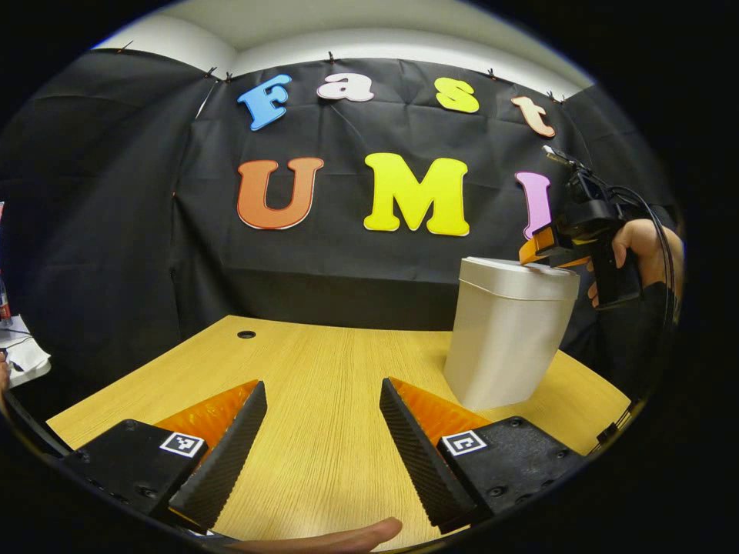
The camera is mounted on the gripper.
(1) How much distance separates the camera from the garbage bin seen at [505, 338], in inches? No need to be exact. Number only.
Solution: 12
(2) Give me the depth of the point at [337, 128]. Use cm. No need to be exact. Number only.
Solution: 69
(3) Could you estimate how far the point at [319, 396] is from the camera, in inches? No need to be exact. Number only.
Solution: 14
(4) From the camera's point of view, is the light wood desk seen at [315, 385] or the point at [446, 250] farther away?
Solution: point at [446, 250]
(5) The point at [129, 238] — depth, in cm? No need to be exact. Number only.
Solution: 46
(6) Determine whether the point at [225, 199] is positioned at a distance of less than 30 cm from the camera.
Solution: No
